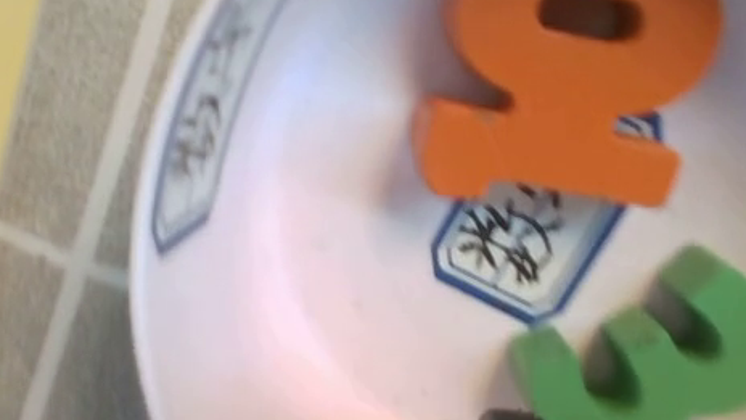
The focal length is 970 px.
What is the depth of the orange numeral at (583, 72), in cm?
13.0
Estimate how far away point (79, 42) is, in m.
0.13
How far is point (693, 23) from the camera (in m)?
0.13
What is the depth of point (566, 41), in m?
0.13
